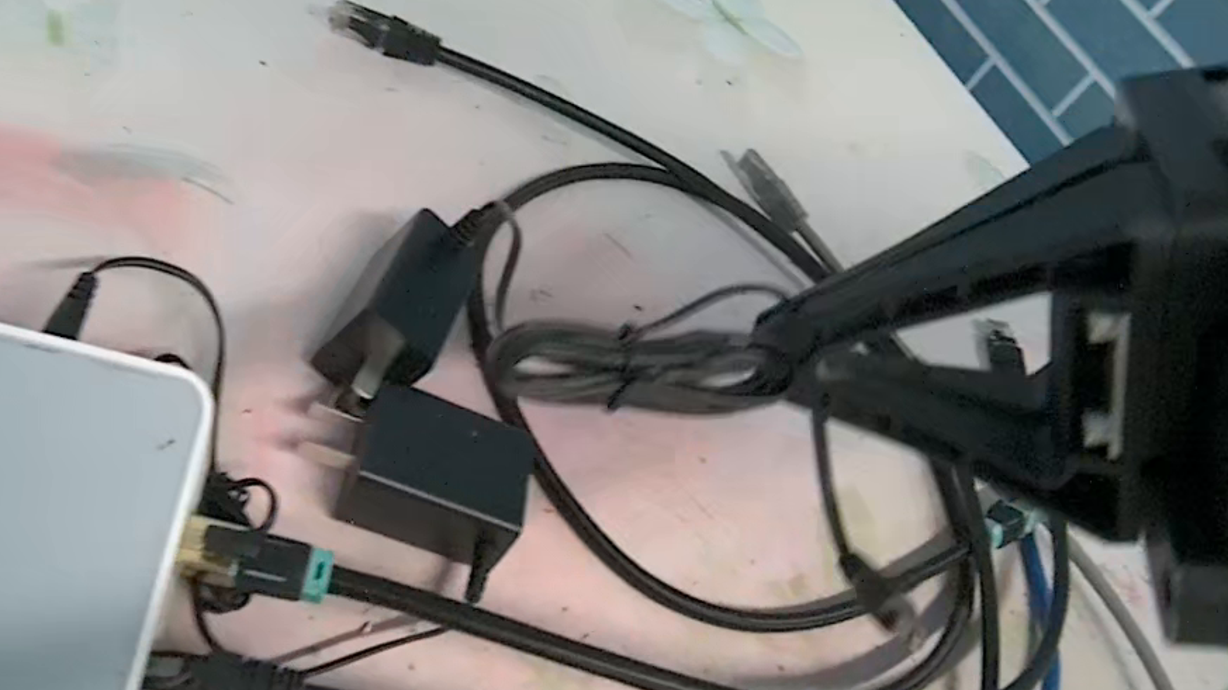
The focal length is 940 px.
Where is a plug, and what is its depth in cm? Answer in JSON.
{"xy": [403, 308], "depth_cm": 28.1}
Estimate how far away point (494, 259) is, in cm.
35.8
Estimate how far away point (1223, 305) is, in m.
0.156
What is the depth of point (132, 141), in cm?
31.1
